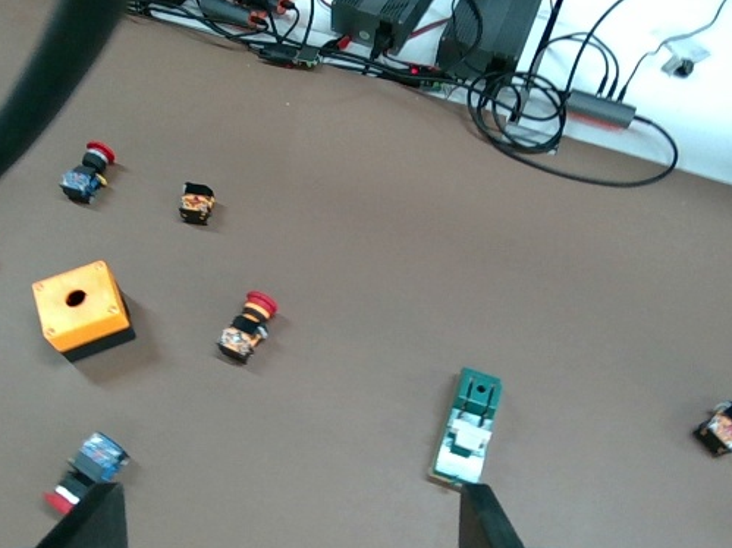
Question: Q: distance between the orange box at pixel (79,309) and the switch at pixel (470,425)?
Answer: 417 mm

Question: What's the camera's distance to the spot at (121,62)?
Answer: 877 mm

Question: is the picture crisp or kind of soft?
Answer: a bit soft and grainy

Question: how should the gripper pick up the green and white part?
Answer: close the jaws gently on its two long sides and lift it straight up.

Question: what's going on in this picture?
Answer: a gripper's dark fingers hover over a brownish-grey surface scattered with small electrical parts and a yellow-orange box, with black cables and equipment along the top.

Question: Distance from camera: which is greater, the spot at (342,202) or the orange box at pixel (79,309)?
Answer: the spot at (342,202)

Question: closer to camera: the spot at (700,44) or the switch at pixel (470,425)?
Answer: the switch at pixel (470,425)

